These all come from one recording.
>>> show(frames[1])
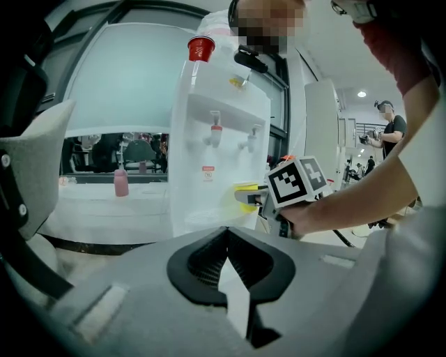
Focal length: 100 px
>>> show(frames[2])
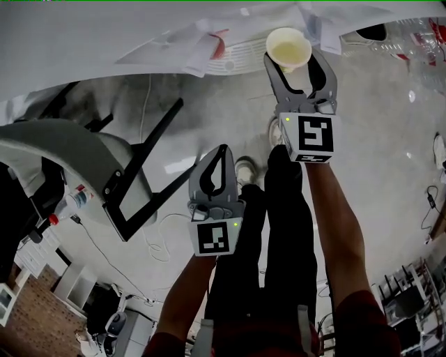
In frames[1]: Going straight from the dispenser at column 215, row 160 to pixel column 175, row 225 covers 18.6 centimetres.
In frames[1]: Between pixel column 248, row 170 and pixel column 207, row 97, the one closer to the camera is pixel column 207, row 97.
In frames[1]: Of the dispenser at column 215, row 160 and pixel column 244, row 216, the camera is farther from pixel column 244, row 216.
